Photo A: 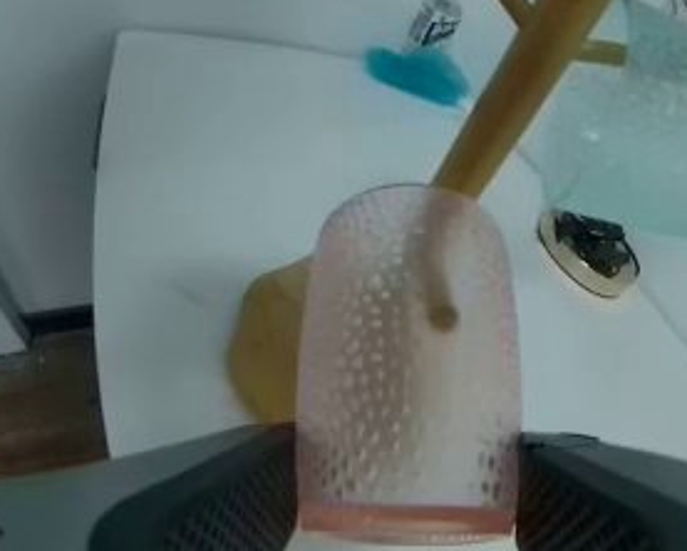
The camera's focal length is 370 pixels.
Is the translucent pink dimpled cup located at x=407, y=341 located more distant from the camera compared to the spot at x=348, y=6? no
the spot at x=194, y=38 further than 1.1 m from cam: no
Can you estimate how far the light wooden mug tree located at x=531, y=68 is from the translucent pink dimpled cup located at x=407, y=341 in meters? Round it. About 0.09 m apart.
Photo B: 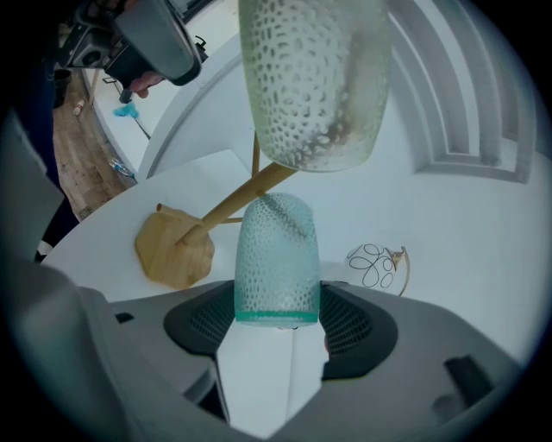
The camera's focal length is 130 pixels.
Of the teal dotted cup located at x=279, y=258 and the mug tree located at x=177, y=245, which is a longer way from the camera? The mug tree is further away.
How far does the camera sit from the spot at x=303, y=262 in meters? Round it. About 0.08 m from the camera.
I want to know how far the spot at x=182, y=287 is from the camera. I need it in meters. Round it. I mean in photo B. Depth: 0.18 m.
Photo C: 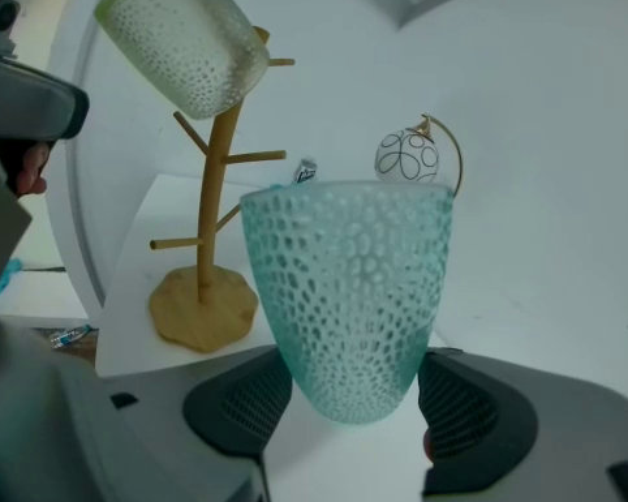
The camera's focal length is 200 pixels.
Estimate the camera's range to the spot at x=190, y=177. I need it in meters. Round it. The spot at x=190, y=177 sits about 0.61 m away.
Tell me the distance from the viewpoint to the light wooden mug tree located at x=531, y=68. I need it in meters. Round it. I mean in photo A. The depth is 0.10 m.
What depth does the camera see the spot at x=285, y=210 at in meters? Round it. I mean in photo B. Around 0.10 m.
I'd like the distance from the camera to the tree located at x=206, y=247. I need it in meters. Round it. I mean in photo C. Looks like 0.22 m.
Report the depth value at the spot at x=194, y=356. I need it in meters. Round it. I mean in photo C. Its depth is about 0.22 m.
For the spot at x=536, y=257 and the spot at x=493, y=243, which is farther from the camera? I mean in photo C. The spot at x=493, y=243 is more distant.
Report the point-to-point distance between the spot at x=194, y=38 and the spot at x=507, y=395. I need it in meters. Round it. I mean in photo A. roughly 0.60 m
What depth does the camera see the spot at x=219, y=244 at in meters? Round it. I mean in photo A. Around 0.28 m.
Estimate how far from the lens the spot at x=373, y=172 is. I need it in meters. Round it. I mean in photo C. Close to 0.58 m.
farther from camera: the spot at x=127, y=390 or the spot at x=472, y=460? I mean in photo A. Probably the spot at x=127, y=390.
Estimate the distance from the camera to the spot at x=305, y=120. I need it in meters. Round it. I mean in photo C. The spot at x=305, y=120 sits about 0.64 m away.
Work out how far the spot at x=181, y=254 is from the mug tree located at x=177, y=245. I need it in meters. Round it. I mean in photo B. Roughly 0.02 m.
